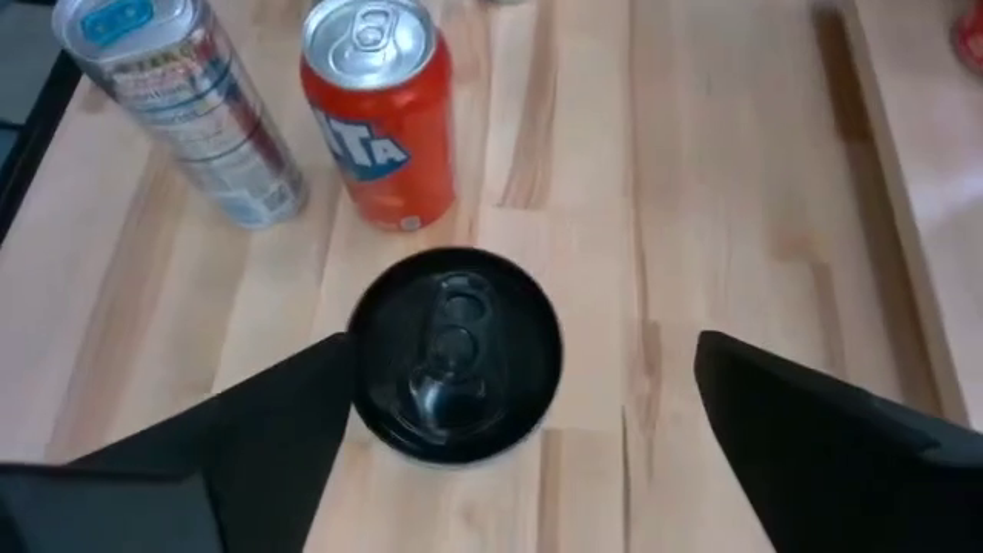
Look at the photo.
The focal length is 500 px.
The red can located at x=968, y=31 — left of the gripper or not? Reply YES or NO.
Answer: NO
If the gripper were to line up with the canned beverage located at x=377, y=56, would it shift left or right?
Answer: left
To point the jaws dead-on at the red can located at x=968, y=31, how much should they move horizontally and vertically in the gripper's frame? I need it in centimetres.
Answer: right 28.8 / up 8.8
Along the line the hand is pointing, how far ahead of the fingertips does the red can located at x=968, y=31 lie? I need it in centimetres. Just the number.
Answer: 24.6
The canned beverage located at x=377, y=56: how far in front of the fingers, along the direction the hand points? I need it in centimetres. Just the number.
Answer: 11.5
